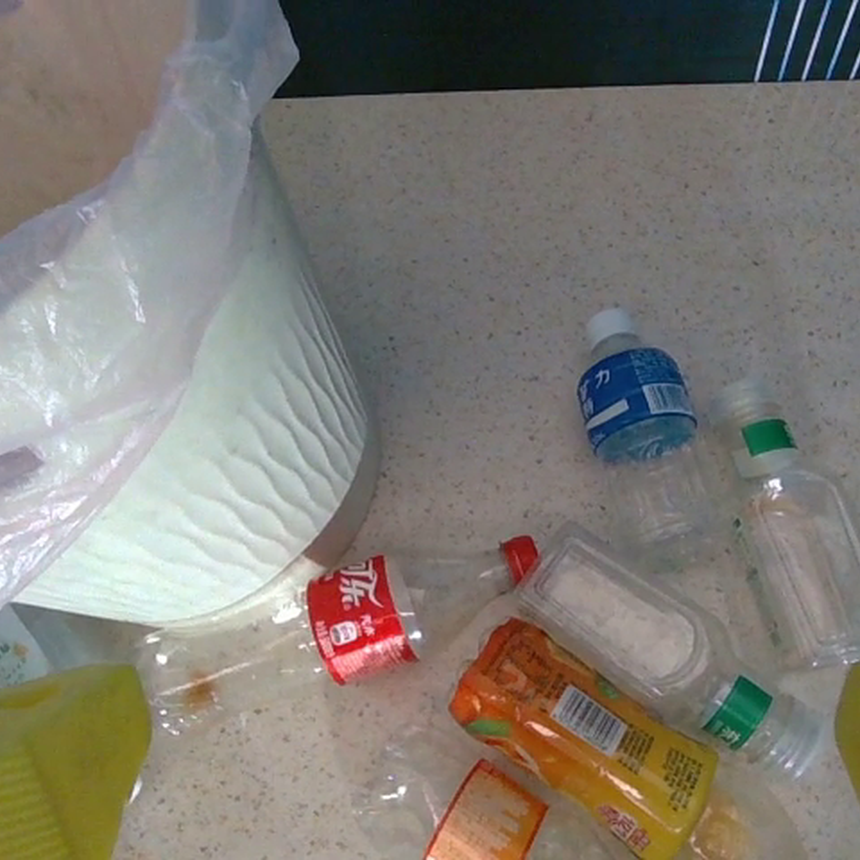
Determine if the end effector, advanced 86 centimetres along its pointing direction, would still be short of the white cap @ <613, 321>. True or false? -> False.
Distance from the end of the fingers to the orange label @ <525, 699>, please. Tell me briefly. -> About 26 centimetres straight-line.
How far must I translate sideways so my jaws align with the white cap @ <613, 321>? Tell me briefly. -> 8 centimetres right, roughly.
